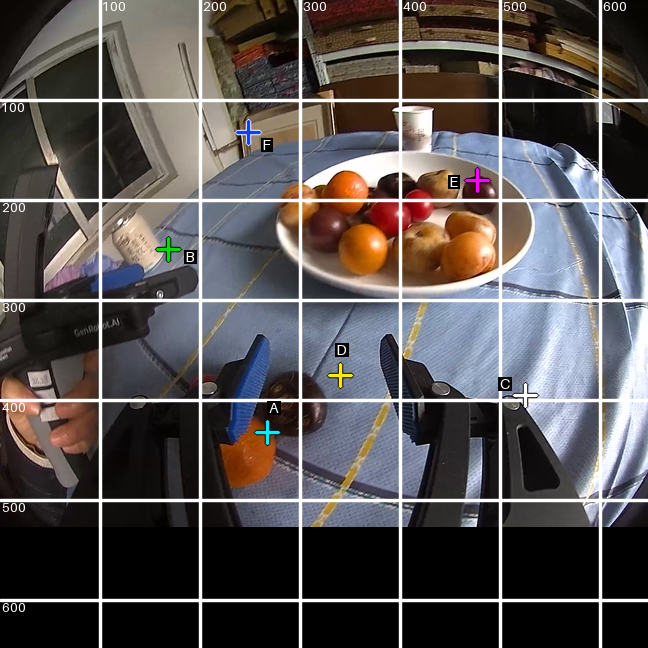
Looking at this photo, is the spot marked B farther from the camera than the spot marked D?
yep
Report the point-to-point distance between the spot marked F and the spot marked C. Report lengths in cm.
168.8 centimeters
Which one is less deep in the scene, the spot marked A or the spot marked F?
the spot marked A
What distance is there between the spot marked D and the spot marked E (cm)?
22.3 centimeters
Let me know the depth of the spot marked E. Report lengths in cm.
21.2 centimeters
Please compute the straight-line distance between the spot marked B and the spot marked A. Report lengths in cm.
35.5 centimeters
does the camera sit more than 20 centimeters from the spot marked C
nope
